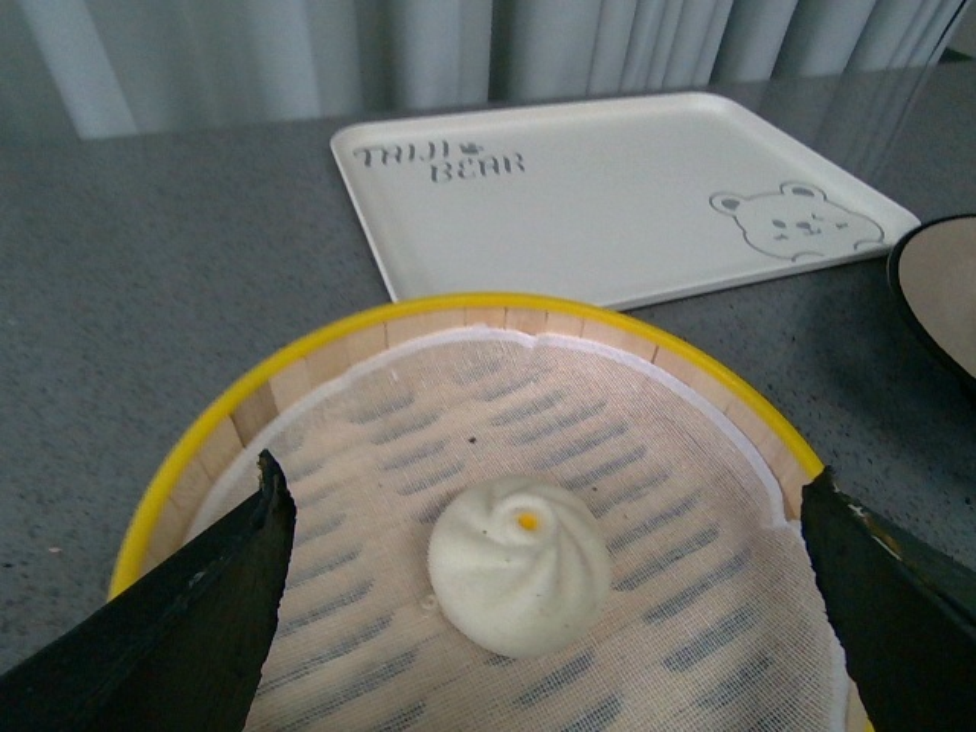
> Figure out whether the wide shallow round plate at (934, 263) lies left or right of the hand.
Right.
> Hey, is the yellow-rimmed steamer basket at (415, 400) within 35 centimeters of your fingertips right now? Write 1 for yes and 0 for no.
1
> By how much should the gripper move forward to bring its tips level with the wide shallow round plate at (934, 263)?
9.7 inches.
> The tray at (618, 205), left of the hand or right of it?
Right.
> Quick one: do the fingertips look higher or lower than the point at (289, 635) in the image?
Higher.
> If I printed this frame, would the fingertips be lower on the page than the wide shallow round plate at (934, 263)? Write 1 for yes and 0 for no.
1.
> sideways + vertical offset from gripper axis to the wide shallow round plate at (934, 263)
Right: 9.5 inches, down: 1.8 inches.
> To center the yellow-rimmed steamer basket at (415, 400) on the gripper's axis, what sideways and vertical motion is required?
Left: 1.5 inches, down: 2.7 inches.
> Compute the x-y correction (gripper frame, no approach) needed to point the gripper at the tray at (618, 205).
Right: 3.5 inches, down: 1.8 inches.
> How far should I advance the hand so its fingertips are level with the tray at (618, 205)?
14.7 inches.
